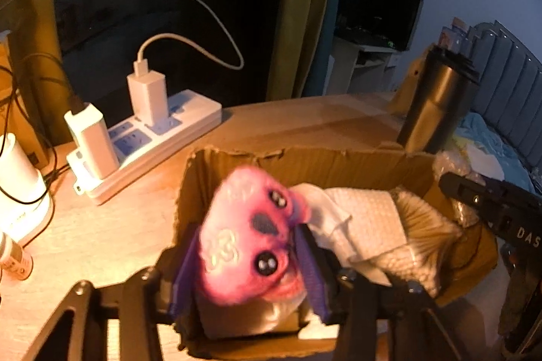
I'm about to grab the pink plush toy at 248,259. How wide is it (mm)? Approximately 43 mm.
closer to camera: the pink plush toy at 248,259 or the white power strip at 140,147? The pink plush toy.
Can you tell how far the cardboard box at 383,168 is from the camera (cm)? Approximately 18.2 cm.
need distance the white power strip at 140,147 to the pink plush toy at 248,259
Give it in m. Approximately 0.179 m.
